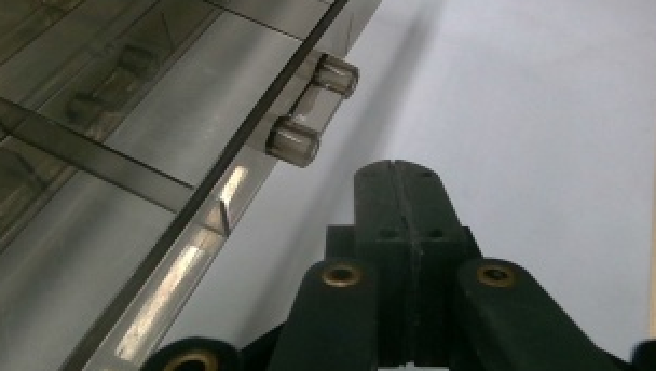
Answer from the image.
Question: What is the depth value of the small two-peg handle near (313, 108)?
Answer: That's 11.3 cm.

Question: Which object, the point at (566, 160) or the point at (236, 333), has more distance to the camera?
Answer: I think the point at (566, 160).

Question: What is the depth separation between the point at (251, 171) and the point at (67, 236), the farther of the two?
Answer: Roughly 3.6 cm.

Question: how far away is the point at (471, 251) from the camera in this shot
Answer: Close to 8.0 cm.

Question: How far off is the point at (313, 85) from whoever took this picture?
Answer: Roughly 11.6 cm.

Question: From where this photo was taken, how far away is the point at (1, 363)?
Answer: 13.1 cm.

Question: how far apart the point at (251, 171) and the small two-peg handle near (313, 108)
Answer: About 2.1 cm.

